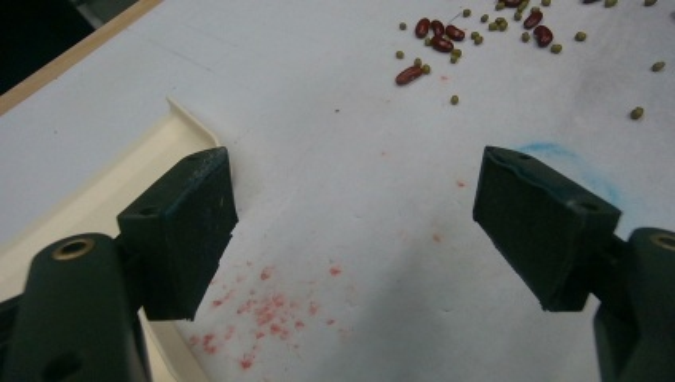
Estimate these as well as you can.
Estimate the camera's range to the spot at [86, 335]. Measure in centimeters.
5.1 centimeters
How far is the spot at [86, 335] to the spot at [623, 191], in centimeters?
17.5 centimeters
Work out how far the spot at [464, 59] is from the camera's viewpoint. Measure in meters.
0.198 meters
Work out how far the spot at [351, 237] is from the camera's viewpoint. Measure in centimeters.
15.4 centimeters
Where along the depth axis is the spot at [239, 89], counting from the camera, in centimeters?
23.5 centimeters
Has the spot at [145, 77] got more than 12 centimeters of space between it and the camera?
Yes
